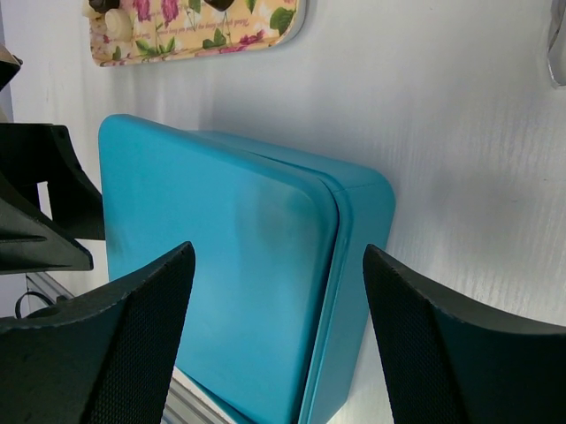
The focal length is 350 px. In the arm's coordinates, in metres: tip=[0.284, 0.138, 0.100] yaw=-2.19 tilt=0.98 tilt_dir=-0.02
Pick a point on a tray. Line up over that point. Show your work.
Tray: pixel (191, 30)
Spot straight below the gripper: (292, 249)
Error right in the image ≈ -0.164 m
Error up in the image ≈ 0.154 m
Image right, in the arm's axes = (cos(yaw), sin(yaw)) = (cos(-2.19), sin(-2.19)) = (-0.580, -0.814)
Image up, in the arm's axes = (-sin(yaw), cos(yaw)) = (0.814, -0.580)
Move = error right · image right + error up · image up = -0.164 · (-0.580, -0.814) + 0.154 · (0.814, -0.580) = (0.220, 0.044) m
Target = tip + move = (0.284, 0.138) + (0.220, 0.044) = (0.504, 0.182) m
Distance to move = √(0.220² + 0.044²) = 0.224 m
Lined up before moving (within 0.02 m)? 0.224 ≥ 0.02, so no
